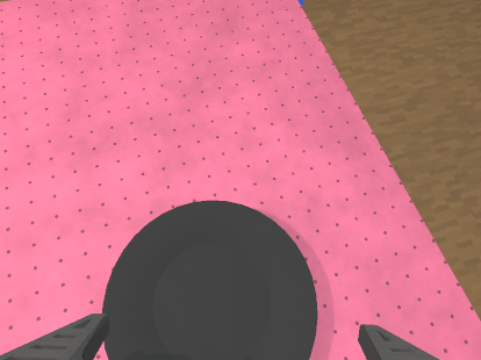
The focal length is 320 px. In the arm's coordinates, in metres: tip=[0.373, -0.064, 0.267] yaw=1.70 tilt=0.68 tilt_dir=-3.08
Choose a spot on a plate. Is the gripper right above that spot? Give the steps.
Plate: at (209, 317)
Going straight down, the gripper lands at: (221, 322)
Error right in the picture ≈ -0.012 m
Error up in the picture ≈ 0.004 m
Picture right, in the arm's axes = (cos(yaw), sin(yaw)) = (cos(1.70), sin(1.70)) = (-0.129, 0.992)
Picture up, in the arm's axes = (-sin(yaw), cos(yaw)) = (-0.992, -0.129)
Move = error right × picture right + error up × picture up = -0.012 × (-0.129, 0.992) + 0.004 × (-0.992, -0.129) = (-0.002, -0.012) m
Goal = tip + move = (0.373, -0.064) + (-0.002, -0.012) = (0.371, -0.076) m
Length of the move = √((-0.002)² + (-0.012)²) = 0.012 m
Lined up (within 0.02 m)? 0.012 < 0.02, so yes
